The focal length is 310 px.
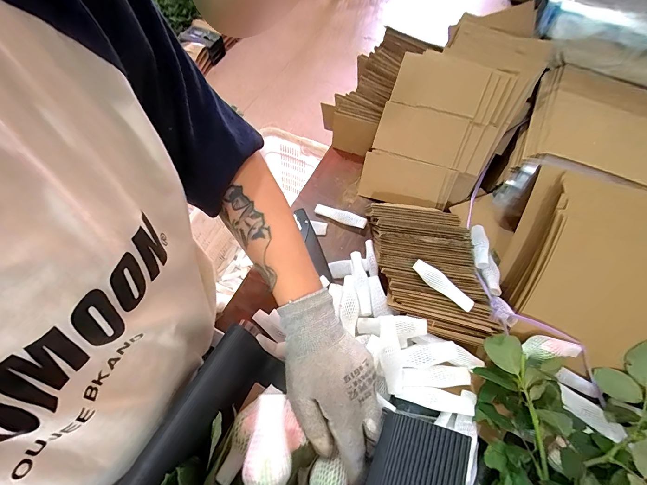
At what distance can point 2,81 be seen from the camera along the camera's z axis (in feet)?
0.435

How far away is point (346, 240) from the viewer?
1.783 feet

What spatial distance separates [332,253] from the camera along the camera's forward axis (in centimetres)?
52.1

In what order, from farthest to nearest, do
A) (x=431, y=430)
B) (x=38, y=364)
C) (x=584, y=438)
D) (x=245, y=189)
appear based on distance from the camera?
(x=584, y=438) > (x=245, y=189) > (x=431, y=430) > (x=38, y=364)

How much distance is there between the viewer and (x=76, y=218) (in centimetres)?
15.7

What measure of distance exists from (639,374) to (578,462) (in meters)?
0.171

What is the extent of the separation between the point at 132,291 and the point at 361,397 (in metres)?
0.198

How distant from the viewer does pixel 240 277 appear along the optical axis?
134.6cm

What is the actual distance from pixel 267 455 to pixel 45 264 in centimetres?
19.0

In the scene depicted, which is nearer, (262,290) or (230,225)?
(230,225)

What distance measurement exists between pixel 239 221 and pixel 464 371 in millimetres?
334

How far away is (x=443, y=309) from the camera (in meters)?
0.429

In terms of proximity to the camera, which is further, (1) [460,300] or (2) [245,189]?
(1) [460,300]

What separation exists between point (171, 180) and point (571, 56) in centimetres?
65.1

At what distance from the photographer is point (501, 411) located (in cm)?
39.2

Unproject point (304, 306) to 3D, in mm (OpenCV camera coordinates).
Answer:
(-18, 59, 290)

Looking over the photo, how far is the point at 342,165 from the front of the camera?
24.60 inches

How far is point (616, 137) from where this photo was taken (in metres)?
0.498

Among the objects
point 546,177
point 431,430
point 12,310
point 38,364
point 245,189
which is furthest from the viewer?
point 546,177

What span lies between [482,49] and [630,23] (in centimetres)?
23.1

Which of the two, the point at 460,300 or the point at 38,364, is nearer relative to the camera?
the point at 38,364

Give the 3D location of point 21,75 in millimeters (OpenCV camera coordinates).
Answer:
(-132, -73, 137)

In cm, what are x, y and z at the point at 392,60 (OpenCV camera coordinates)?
(13.9, -36.7, 63.2)
